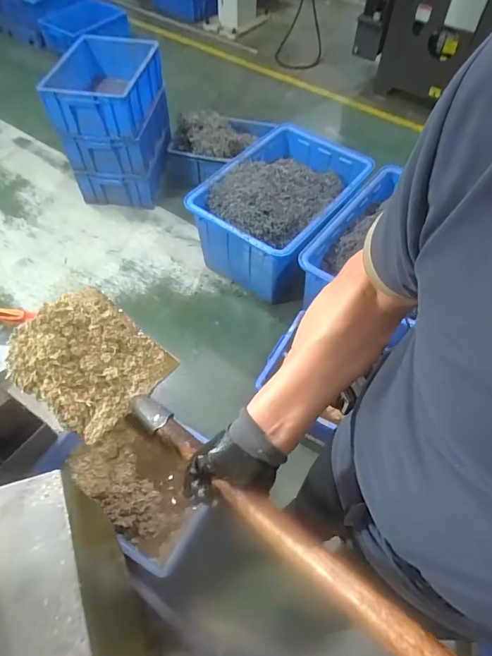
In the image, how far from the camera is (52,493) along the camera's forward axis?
1.972ft

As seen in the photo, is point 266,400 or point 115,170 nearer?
point 266,400

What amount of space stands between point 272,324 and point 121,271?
66.8 centimetres

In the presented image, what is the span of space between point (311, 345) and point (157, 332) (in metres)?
1.206

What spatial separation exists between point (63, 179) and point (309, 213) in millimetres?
1266

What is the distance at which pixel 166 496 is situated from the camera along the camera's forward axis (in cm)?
129.9

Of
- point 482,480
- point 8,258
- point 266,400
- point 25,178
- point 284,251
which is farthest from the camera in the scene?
point 25,178

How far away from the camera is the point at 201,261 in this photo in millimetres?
1830

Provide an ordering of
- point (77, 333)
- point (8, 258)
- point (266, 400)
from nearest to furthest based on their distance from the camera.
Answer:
1. point (266, 400)
2. point (77, 333)
3. point (8, 258)

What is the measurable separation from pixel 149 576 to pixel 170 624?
0.409ft

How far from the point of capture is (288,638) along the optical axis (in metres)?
1.158

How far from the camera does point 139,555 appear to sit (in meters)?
1.163

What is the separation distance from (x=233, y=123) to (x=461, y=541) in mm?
2092

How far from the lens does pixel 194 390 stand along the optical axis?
4.712ft

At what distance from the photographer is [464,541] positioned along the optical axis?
0.321 m

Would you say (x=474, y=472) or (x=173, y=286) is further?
(x=173, y=286)

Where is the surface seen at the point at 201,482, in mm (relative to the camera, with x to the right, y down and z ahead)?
(-52, 179, 507)

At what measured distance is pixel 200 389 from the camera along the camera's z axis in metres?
1.447

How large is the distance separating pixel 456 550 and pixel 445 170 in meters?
0.276

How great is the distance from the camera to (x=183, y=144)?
203.6cm

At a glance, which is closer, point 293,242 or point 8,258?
point 293,242

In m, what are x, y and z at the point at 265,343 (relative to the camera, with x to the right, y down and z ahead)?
(0.071, 0.058, 1.614)

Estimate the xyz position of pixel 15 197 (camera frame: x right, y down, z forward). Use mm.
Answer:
(-1064, -602, 2018)
